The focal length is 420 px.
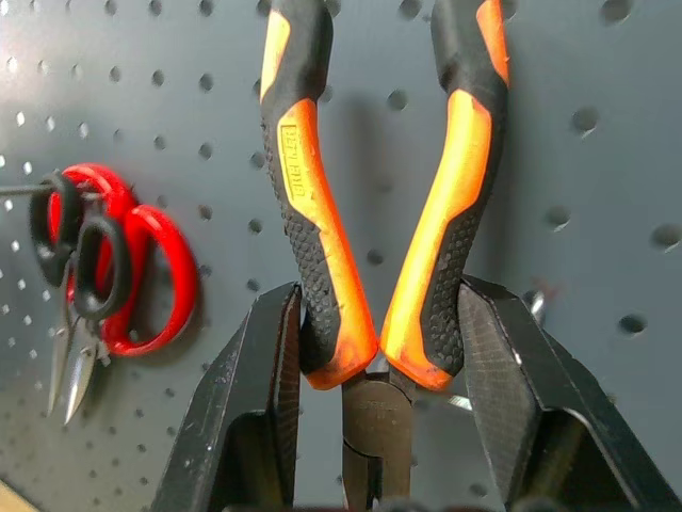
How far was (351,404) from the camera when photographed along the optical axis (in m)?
0.093

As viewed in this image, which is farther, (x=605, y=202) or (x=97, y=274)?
(x=97, y=274)

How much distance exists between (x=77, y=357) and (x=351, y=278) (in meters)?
0.205

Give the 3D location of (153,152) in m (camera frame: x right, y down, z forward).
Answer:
(-0.074, -0.042, 0.170)

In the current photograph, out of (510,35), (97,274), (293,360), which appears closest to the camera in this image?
(293,360)

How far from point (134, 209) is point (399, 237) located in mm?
108

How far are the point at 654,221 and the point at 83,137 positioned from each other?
21.8 centimetres

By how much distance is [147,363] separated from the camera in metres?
0.204

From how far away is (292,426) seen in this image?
0.075 m

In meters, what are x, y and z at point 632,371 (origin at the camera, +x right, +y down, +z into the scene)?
(0.081, 0.032, 0.113)

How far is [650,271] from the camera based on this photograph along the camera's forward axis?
106 millimetres

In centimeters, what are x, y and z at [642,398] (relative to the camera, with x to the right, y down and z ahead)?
(8.4, 3.9, 11.4)

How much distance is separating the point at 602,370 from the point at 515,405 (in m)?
0.067

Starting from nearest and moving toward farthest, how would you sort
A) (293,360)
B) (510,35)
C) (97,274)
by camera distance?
(293,360) → (510,35) → (97,274)

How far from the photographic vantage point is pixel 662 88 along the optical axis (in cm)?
9.6

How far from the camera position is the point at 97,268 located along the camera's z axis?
17.2cm

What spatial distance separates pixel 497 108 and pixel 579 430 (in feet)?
0.203

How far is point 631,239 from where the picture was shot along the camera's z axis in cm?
10.6

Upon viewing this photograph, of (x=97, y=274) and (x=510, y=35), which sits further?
(x=97, y=274)

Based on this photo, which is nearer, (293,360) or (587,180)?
(293,360)

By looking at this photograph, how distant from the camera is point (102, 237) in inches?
6.50

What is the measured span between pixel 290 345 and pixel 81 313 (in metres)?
0.135

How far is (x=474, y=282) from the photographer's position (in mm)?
95
